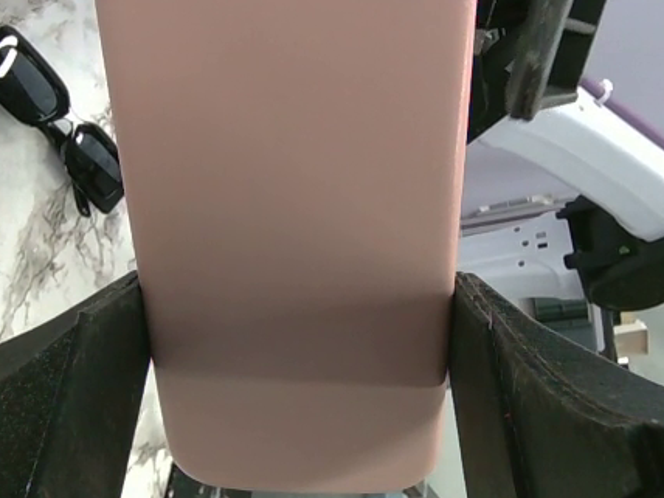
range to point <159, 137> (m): 0.117
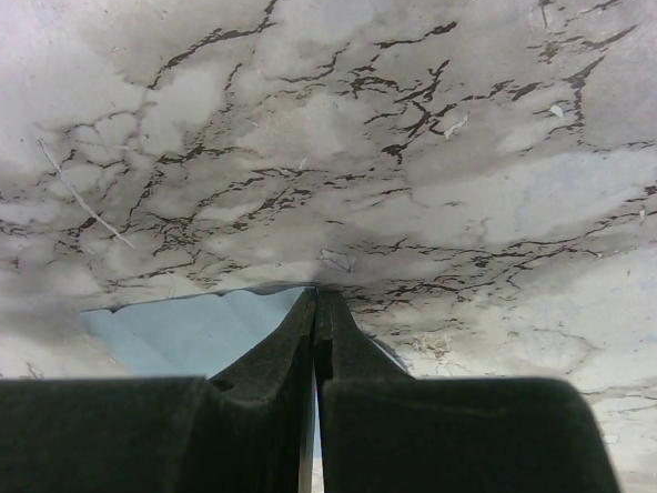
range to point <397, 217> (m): 0.121
